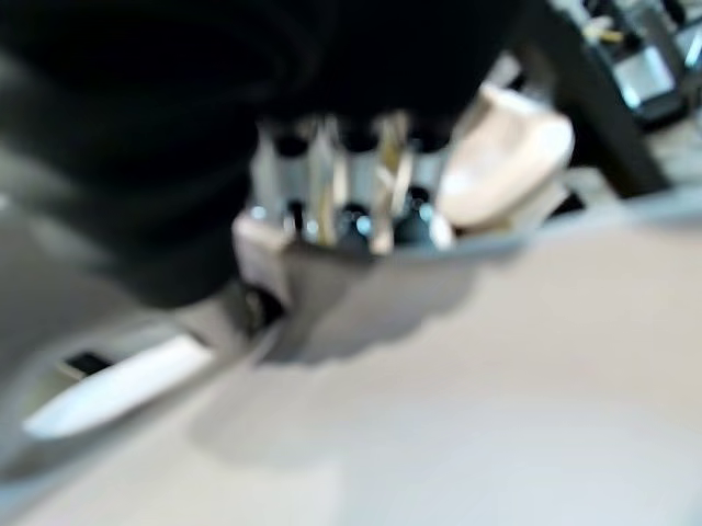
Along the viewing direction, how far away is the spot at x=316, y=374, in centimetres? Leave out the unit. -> 10
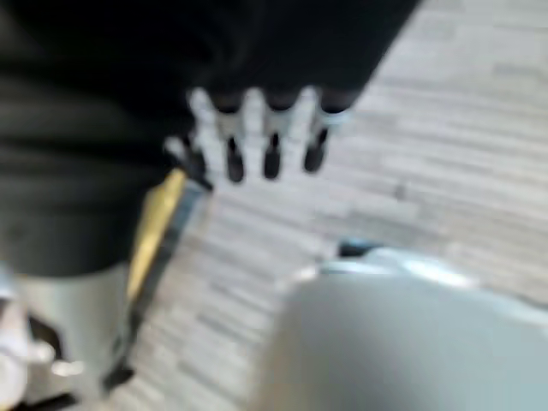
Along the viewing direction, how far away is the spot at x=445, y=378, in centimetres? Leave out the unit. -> 13
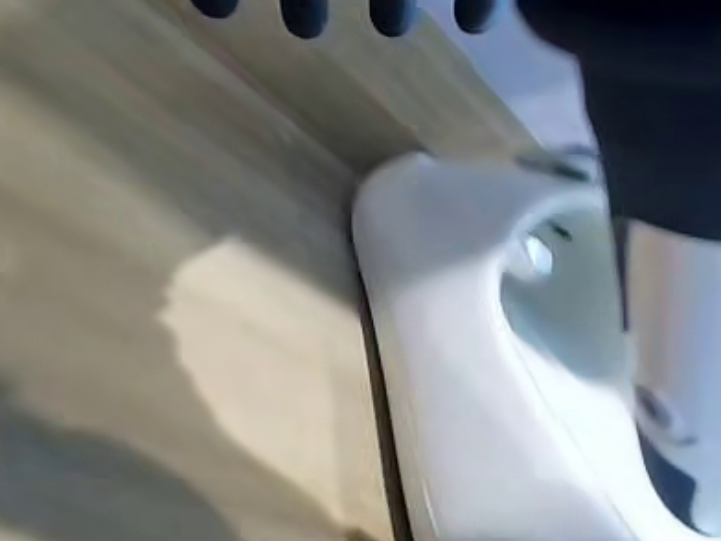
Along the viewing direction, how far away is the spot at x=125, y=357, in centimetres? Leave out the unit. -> 13
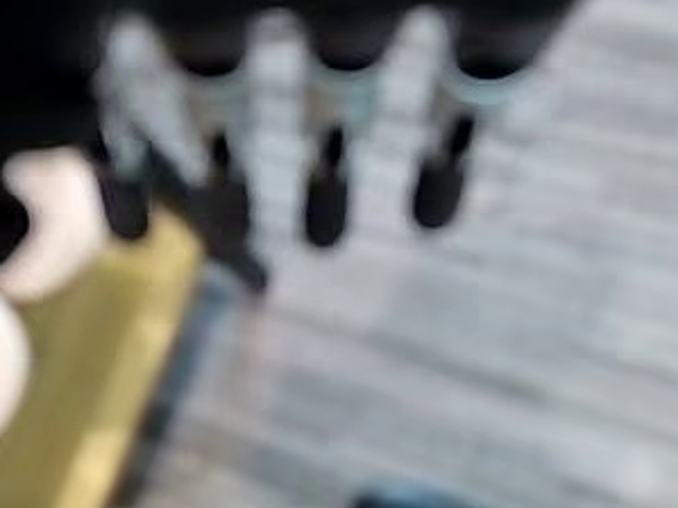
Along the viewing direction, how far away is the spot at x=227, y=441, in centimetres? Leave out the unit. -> 62
